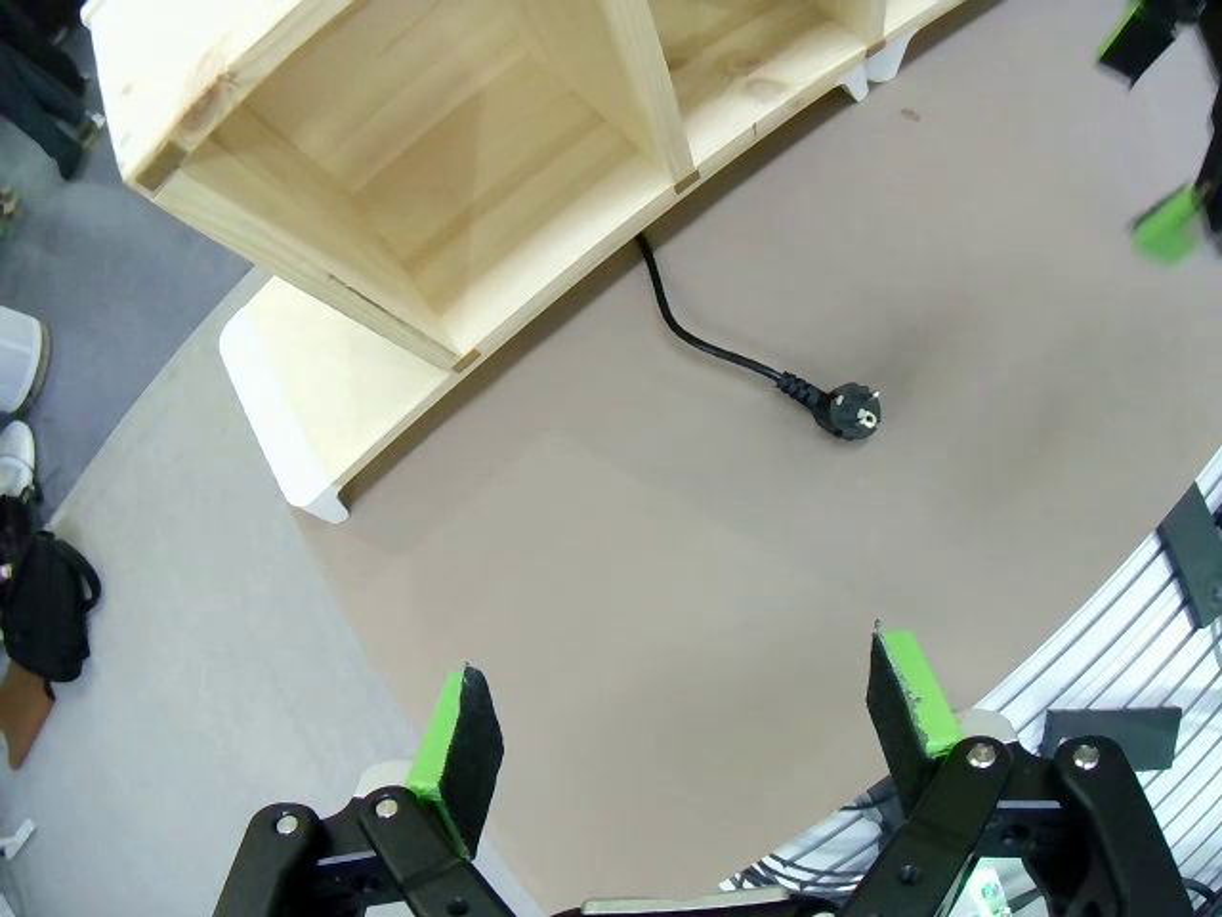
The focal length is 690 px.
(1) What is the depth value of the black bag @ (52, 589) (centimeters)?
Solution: 152
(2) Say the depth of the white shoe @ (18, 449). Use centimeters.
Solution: 175
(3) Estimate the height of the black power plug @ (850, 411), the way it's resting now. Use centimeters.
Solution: 3
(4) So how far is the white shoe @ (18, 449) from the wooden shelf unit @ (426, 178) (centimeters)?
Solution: 229
